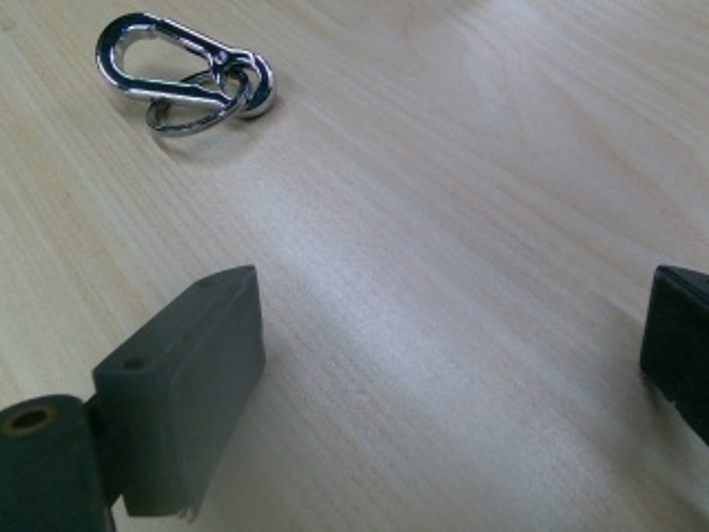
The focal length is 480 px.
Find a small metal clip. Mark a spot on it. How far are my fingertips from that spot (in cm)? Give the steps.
Where the fingertips would meet: pixel (449, 302), depth ≈ 11.2 cm
Small metal clip: pixel (233, 63), depth ≈ 13.3 cm
Ahead = object depth - fingertip depth = 13.3 - 11.2 = 2.1 cm
Right of the fingertips ≈ -5.8 cm
Down from the fingertips ≈ -6.5 cm
Straight-line distance = √(ahead² + right² + down²) = √(2.1² + (-5.8)² + (-6.5)²) = 9.0 cm
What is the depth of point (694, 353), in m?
0.076
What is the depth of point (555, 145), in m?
0.131
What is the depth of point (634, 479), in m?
0.091
